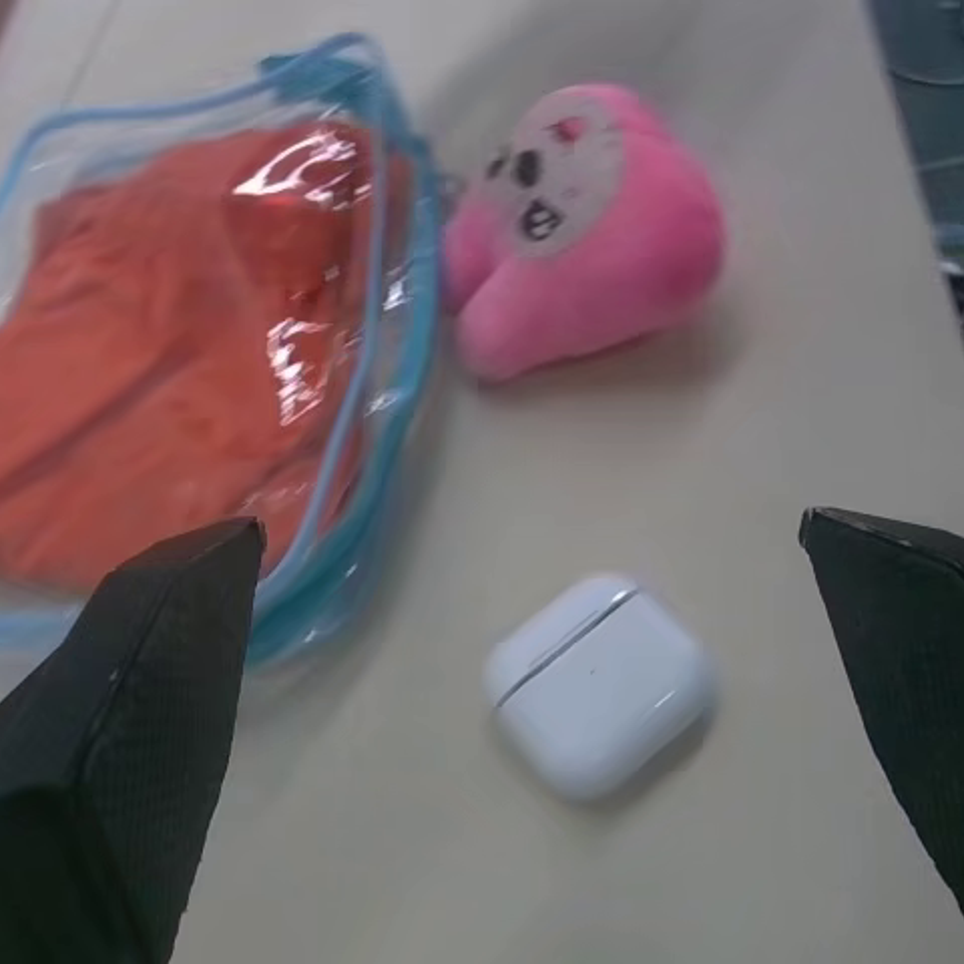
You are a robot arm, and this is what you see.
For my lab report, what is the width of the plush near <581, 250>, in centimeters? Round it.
9 centimeters
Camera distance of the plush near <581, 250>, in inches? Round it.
9 inches
